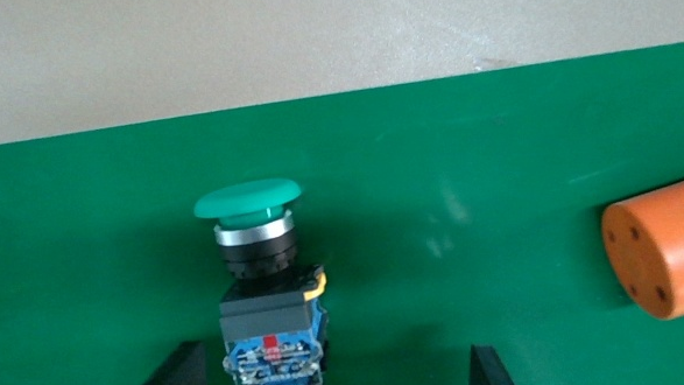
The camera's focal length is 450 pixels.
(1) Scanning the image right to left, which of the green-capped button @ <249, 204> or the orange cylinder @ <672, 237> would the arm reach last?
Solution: The green-capped button
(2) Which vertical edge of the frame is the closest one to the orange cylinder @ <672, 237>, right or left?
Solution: Right
